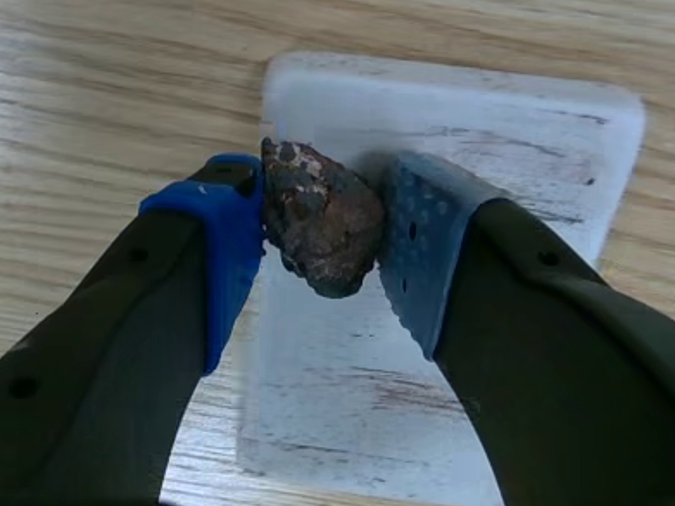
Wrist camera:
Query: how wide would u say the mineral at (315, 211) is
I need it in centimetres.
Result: Roughly 2.5 centimetres.
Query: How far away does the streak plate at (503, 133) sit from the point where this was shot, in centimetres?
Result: It's about 11.0 centimetres away.
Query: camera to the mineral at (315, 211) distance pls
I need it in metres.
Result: 0.128 metres, roughly.
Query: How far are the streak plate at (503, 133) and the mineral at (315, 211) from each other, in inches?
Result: ~1.5 inches
